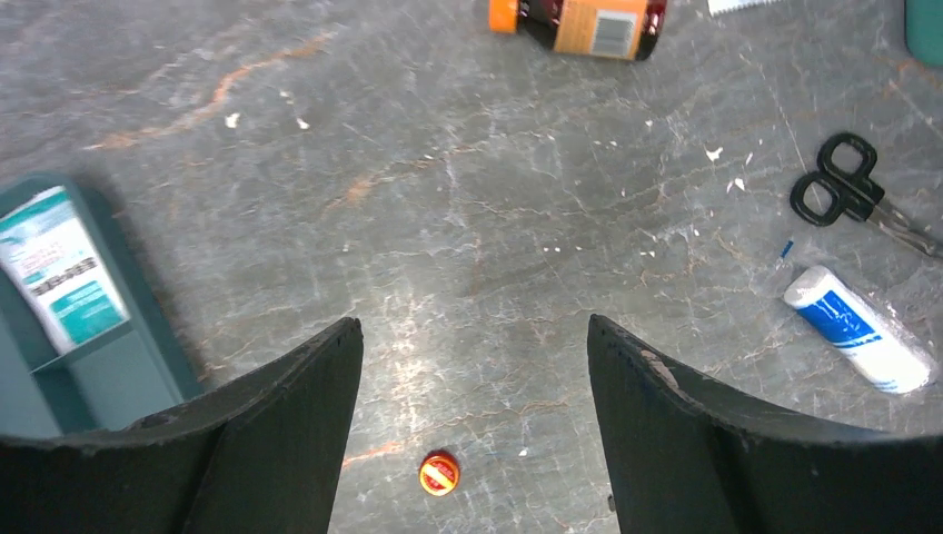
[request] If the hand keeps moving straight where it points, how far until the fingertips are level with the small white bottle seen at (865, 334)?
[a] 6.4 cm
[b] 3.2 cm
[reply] a
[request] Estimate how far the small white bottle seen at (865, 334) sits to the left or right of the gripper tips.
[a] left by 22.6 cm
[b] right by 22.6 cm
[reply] b
